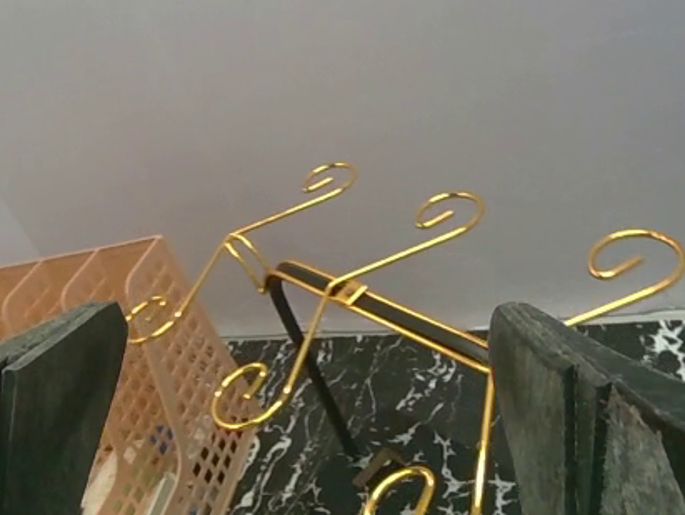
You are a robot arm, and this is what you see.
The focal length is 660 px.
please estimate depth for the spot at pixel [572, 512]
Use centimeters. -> Roughly 10 cm.
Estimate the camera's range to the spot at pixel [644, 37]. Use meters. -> 0.59 m or so.
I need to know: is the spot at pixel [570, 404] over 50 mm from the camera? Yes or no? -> yes
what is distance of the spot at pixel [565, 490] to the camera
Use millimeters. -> That's 103 mm.
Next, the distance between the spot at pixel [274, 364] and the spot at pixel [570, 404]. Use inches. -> Roughly 32 in in a straight line.
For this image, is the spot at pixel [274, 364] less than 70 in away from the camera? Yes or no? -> yes
